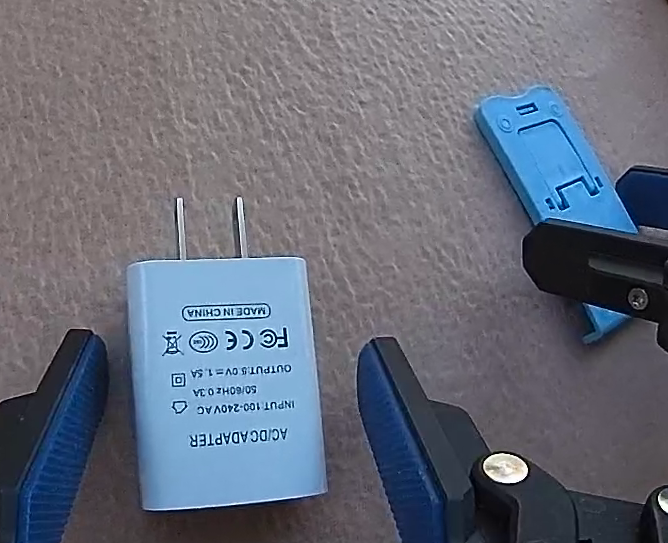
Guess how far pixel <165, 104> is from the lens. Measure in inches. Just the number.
5.8
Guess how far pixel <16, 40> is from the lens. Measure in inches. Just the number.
5.4
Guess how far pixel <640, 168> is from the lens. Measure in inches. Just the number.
7.2
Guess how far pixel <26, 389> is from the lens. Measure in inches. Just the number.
4.6
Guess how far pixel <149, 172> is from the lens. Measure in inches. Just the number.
5.5
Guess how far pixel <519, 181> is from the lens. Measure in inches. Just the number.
6.8
